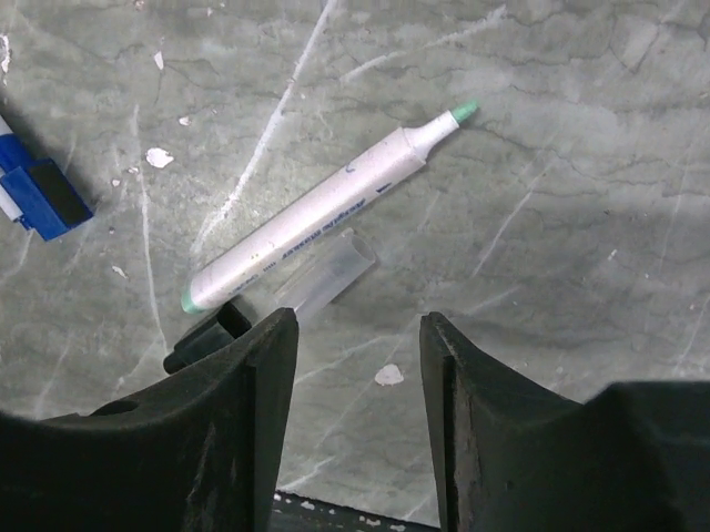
The separation between the fingertips and the blue cap measures 10.9 cm.
To grasp the pen at (393,160), the jaws have to slide right.
For the fingertips to be even with the pen at (393,160), the arm must advance 2.9 cm.
